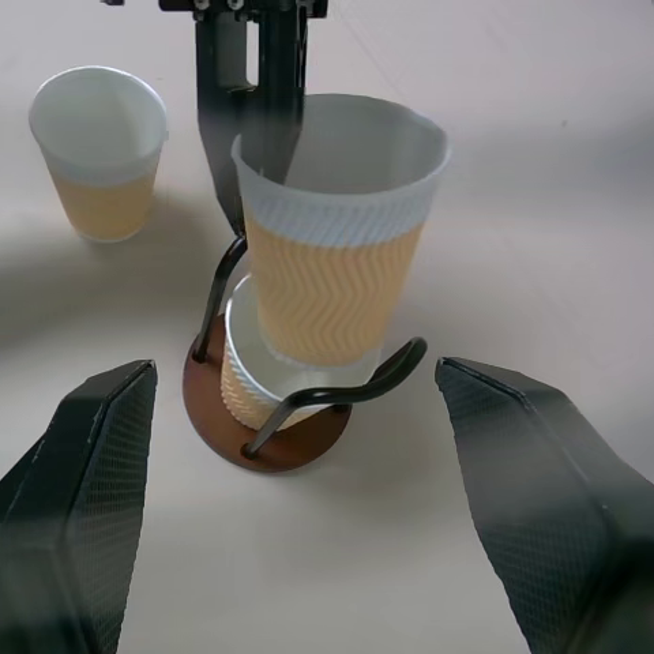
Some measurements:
The paper cup narrower than 3 centimetres? Reply YES or NO. Answer: NO
With respect to the camera, is the paper cup moved farther or closer when it's brought to the holder at column 206, row 412? Answer: farther
Toward which side of the image, left or right, must the holder at column 206, row 412 move to be horizontally centred? Answer: right
